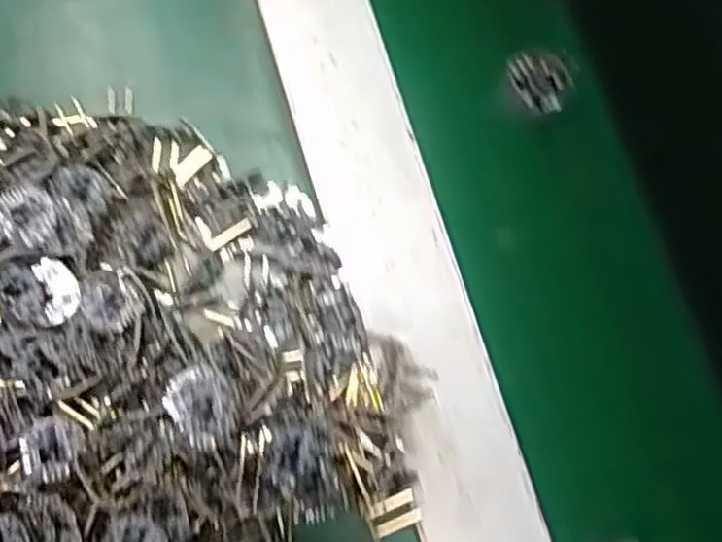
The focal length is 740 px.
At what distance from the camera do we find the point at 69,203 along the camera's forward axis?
0.278 meters

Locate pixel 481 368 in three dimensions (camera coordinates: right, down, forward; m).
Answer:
(0.048, 0.039, 0.323)

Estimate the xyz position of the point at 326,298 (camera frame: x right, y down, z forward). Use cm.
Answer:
(-1.6, 1.1, 31.3)

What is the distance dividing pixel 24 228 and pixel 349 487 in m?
0.163

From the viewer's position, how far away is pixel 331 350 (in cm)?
31.1

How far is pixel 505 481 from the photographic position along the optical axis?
1.040ft

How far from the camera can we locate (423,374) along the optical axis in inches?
12.44

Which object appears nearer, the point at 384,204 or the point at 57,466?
the point at 57,466

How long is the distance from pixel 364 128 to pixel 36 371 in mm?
171

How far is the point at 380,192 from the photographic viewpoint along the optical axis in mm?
326

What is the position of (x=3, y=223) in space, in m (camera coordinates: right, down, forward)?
(-0.139, -0.018, 0.269)

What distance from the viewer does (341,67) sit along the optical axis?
32.9cm

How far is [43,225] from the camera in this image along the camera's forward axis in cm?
27.2

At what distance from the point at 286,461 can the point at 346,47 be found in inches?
7.11

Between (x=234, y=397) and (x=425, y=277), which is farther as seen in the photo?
(x=425, y=277)

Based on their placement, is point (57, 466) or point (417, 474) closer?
point (57, 466)

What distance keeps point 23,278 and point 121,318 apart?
0.134ft

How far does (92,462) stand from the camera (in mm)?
278

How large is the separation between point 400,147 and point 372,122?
1.7 cm

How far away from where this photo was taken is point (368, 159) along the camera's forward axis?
1.073 feet
